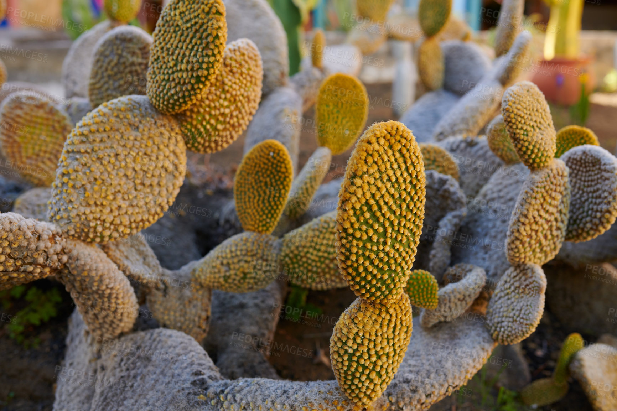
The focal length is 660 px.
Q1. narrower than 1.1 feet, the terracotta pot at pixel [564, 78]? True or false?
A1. true

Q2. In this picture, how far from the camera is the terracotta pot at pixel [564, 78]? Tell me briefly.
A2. Maybe 8.4 feet.

